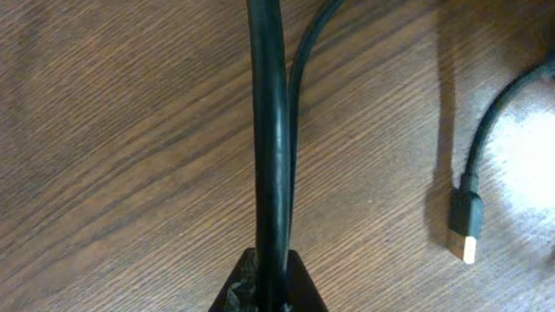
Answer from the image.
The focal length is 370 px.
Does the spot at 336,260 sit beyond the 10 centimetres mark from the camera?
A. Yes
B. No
A. Yes
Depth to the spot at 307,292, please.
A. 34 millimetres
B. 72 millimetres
B. 72 millimetres
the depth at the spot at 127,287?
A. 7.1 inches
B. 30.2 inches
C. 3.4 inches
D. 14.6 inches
A. 7.1 inches
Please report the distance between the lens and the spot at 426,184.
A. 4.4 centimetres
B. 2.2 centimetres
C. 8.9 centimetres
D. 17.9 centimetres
D. 17.9 centimetres
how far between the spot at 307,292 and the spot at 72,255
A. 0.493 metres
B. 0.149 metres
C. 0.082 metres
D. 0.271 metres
B. 0.149 metres
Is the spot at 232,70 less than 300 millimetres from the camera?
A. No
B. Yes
B. Yes
